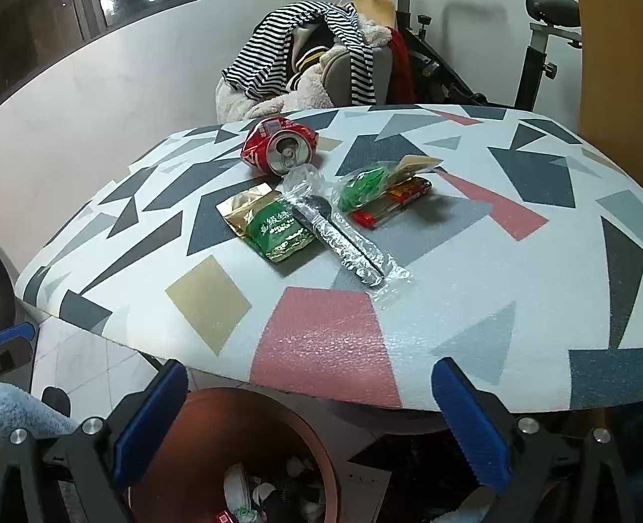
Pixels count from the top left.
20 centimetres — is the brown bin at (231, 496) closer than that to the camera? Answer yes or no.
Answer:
No.
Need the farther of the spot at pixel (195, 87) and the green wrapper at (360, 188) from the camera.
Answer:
spot at pixel (195, 87)
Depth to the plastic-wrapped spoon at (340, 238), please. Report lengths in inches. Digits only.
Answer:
8.5
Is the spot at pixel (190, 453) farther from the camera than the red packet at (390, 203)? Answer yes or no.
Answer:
Yes.
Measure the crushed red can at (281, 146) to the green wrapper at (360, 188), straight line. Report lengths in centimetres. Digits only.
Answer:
13.3
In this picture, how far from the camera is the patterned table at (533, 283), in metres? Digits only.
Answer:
0.163
